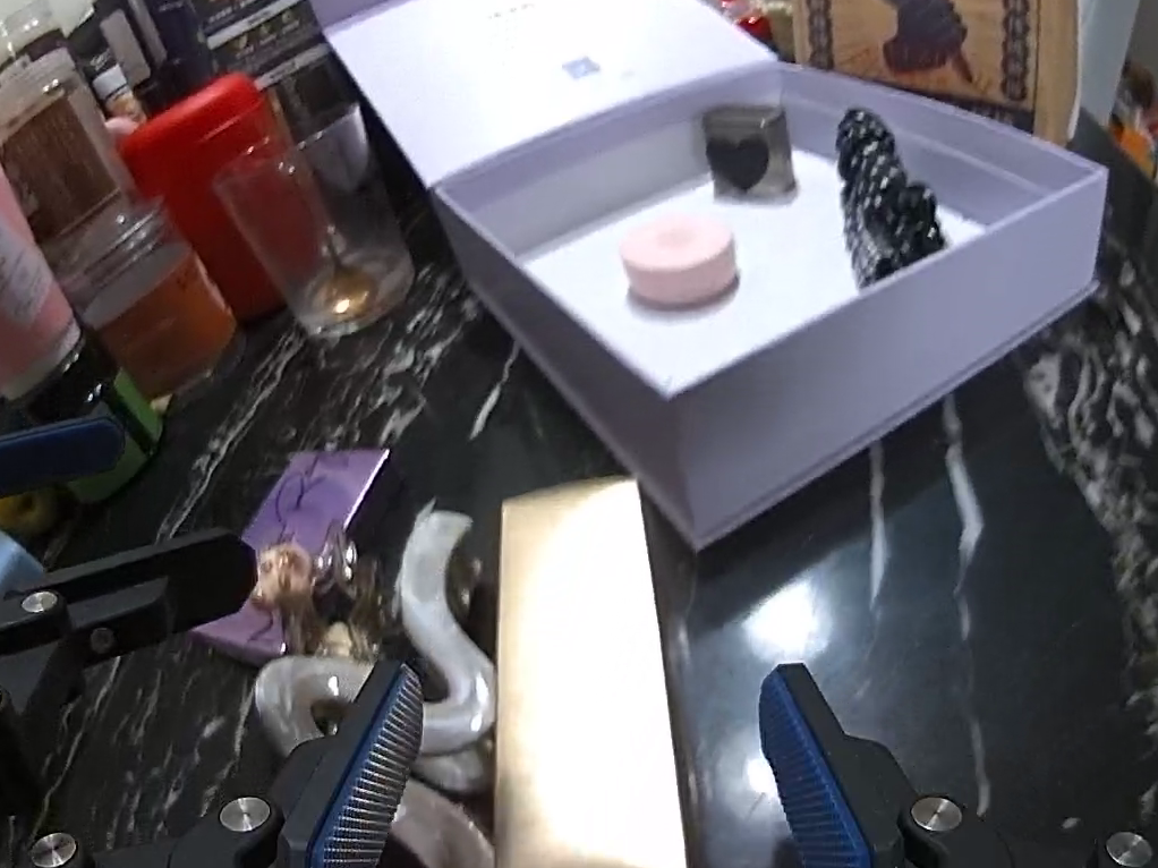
<question>Were the photo reflected across its vertical midline, where would the lilac card near <318, 495> end up, left or right?</question>
<answer>right</answer>
<question>Which has fewer pixel columns between it and the image's left edge: the black heart or the lilac card near <318, 495>?</question>
<answer>the lilac card</answer>
